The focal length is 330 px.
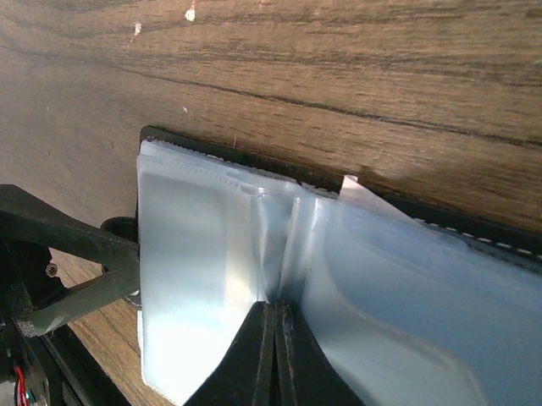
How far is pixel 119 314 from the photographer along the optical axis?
7.05 inches

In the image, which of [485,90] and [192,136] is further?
[192,136]

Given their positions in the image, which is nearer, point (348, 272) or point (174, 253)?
point (348, 272)

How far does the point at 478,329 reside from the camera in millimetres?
59

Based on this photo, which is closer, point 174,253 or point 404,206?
point 404,206

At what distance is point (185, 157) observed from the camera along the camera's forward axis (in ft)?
0.351

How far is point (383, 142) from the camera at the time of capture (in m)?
0.074

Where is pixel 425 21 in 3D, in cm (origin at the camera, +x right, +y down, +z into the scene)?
(3.1, -3.6, 6.5)

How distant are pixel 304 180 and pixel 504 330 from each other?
5.3cm

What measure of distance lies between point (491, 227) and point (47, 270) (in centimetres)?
16.7

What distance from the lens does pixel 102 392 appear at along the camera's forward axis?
0.231 m

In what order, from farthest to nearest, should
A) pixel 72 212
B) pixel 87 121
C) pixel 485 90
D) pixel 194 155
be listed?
pixel 72 212 > pixel 87 121 > pixel 194 155 > pixel 485 90

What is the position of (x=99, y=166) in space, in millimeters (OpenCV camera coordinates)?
(-86, -19, 166)

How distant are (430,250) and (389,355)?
0.025 m

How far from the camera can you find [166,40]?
11.7 centimetres

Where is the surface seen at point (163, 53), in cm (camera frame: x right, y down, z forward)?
(-3.8, -5.4, 12.0)

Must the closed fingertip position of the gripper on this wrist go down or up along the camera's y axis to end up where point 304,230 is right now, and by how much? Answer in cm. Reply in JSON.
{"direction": "up", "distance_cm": 2.8}

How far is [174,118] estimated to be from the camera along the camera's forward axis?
0.397ft

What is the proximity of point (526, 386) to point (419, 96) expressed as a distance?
0.056m

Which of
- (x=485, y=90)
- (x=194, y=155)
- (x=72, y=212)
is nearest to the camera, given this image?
(x=485, y=90)

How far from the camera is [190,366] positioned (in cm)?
11.9

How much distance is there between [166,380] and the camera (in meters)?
0.133

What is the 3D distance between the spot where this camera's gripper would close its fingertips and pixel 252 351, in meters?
0.030

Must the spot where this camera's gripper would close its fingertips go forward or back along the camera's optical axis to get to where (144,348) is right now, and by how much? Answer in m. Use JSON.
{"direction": "forward", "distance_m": 0.043}

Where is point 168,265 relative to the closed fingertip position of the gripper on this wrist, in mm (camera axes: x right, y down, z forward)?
(-36, -13, 19)

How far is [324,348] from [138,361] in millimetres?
131

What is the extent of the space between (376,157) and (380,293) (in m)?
0.030
